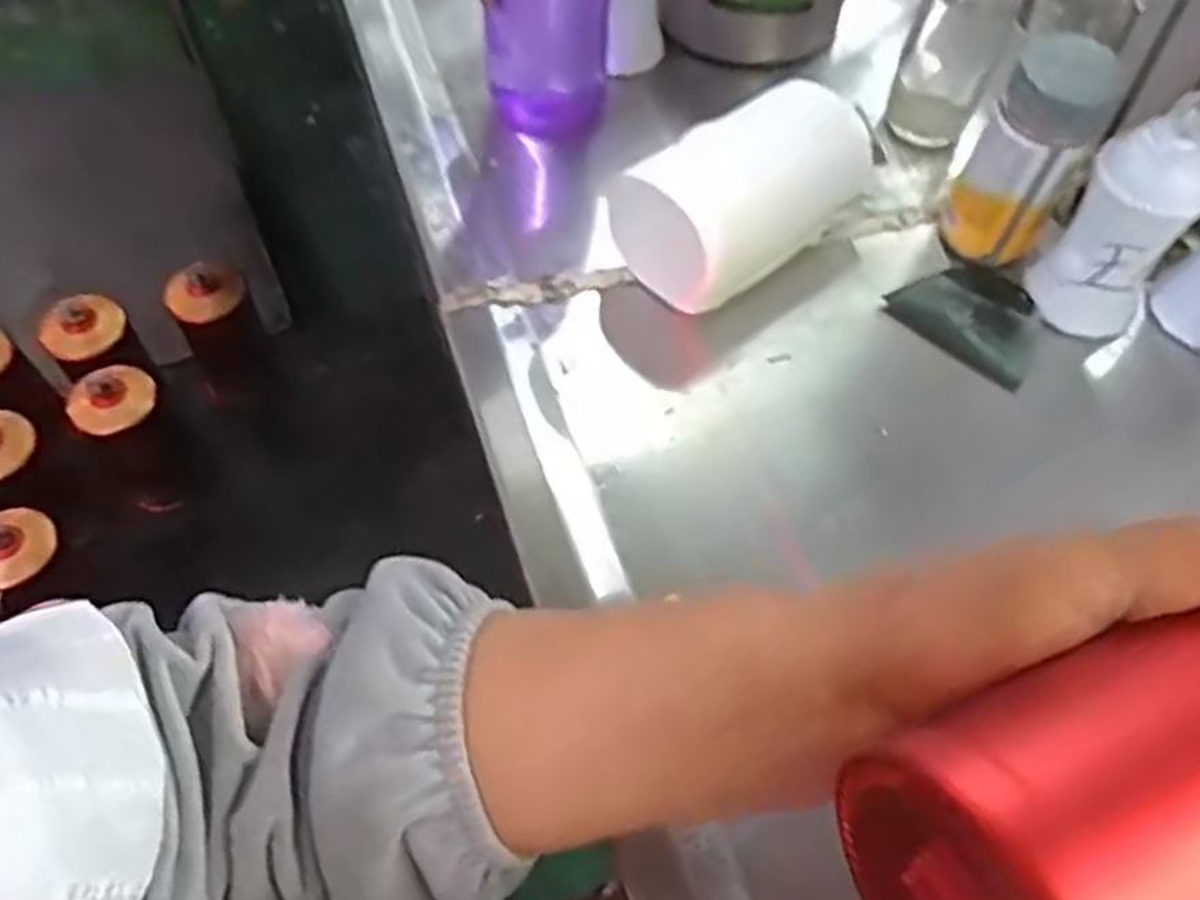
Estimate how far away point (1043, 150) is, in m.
0.475
